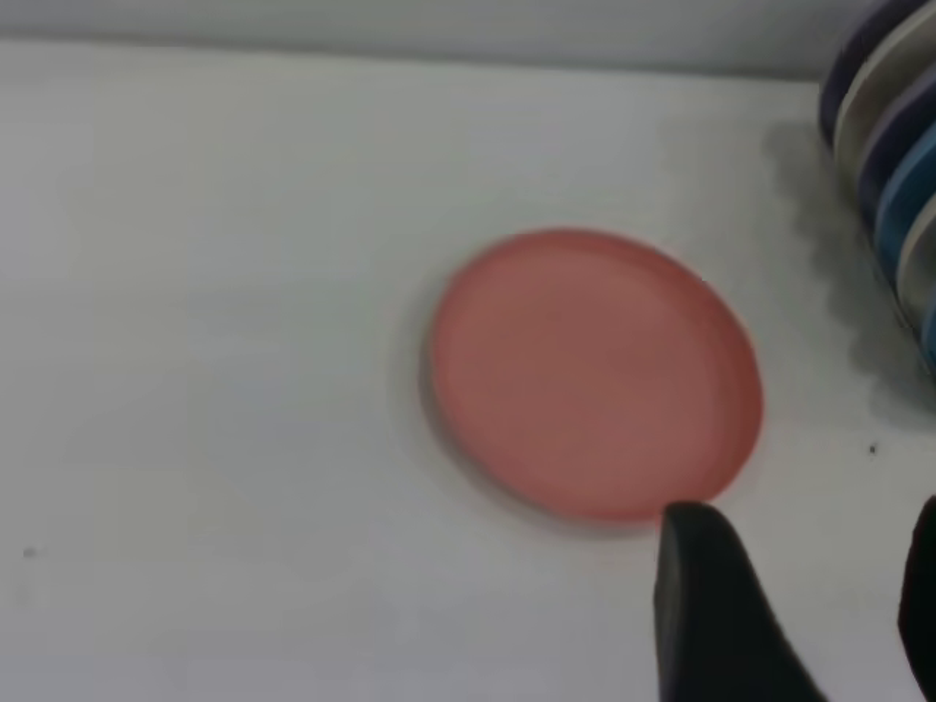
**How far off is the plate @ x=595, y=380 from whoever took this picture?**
46.7 cm

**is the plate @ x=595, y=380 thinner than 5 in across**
No

